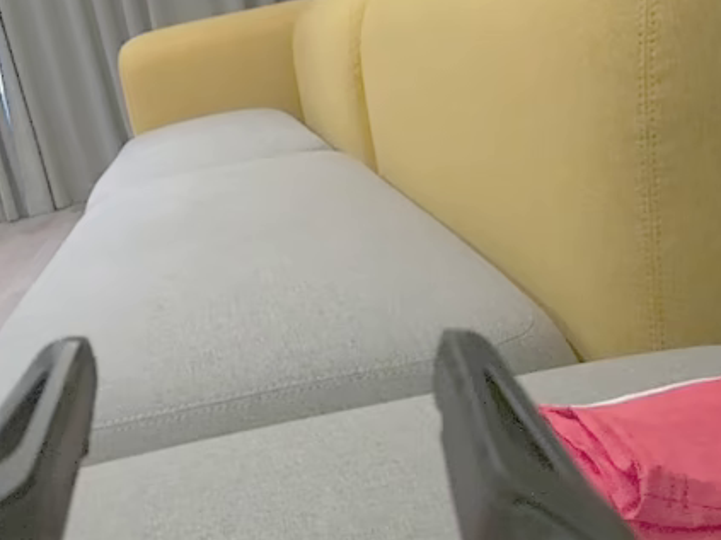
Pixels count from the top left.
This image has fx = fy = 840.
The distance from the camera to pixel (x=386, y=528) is 37.5 centimeters.
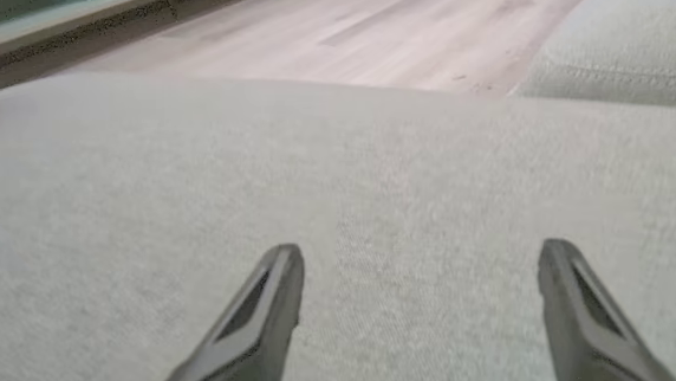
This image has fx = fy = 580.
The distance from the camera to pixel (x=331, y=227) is 20.6 centimeters.
